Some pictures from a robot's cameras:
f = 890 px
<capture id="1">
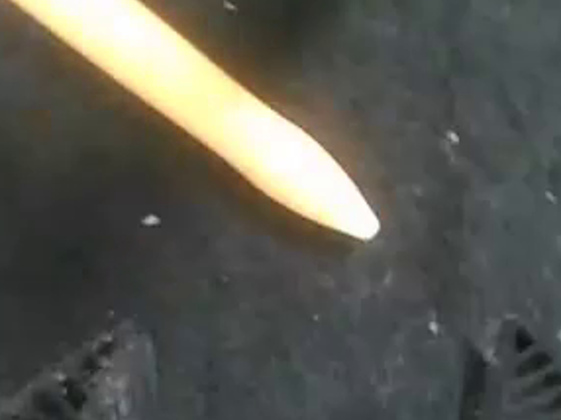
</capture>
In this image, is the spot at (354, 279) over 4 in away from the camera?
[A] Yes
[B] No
A
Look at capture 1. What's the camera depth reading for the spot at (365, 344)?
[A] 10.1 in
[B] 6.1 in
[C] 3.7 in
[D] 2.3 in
B
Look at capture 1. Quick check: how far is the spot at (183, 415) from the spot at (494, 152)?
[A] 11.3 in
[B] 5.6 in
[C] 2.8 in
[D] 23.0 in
C
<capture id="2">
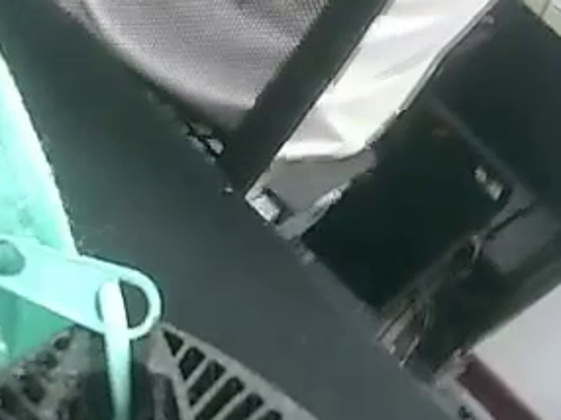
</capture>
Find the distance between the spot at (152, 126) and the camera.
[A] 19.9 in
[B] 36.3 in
A
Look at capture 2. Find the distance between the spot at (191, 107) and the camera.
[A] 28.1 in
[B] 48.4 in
A
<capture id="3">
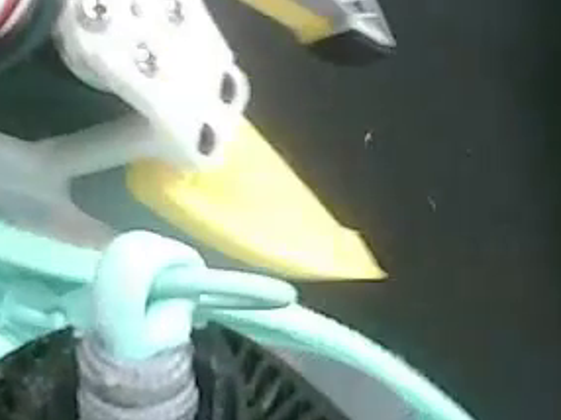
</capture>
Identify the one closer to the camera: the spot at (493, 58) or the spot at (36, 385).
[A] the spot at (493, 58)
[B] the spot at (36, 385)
B
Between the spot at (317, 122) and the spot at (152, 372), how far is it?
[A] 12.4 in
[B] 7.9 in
A
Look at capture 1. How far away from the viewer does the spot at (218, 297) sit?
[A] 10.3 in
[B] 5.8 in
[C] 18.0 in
B
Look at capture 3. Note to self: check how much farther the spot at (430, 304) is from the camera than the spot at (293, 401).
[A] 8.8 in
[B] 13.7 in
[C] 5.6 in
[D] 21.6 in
B
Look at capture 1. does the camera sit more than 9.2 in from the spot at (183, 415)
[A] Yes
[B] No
B
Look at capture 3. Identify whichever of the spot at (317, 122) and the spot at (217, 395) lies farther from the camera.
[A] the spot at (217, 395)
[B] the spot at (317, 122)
B
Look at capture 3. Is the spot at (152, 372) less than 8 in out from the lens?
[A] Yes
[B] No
A
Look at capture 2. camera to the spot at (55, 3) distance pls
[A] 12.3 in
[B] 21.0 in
B
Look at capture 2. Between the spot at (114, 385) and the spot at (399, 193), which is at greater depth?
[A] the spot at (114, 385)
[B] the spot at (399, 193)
B
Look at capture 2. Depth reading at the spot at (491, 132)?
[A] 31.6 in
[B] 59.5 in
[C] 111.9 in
B
